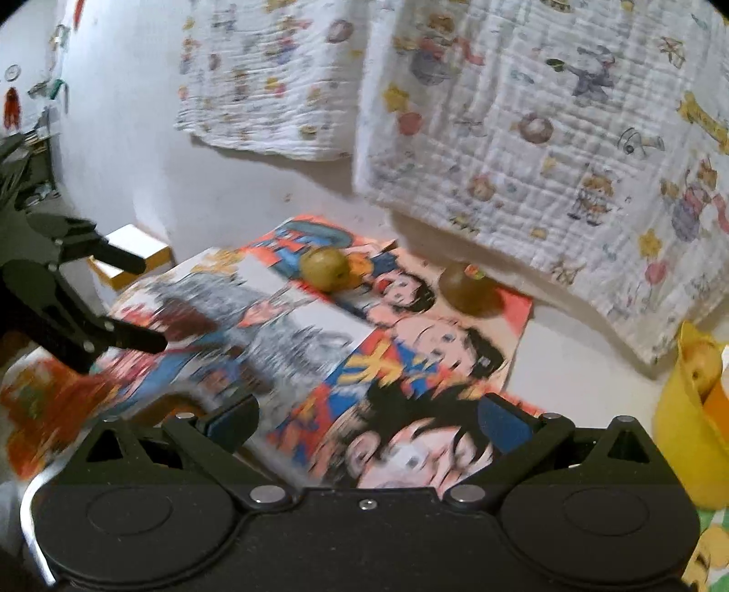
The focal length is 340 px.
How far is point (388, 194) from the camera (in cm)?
36.0
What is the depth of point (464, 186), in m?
0.343
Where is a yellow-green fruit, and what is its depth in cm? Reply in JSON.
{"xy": [326, 269], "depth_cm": 36.1}
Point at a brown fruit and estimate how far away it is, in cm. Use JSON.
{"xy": [466, 286], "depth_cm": 37.3}
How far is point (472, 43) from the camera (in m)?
0.254
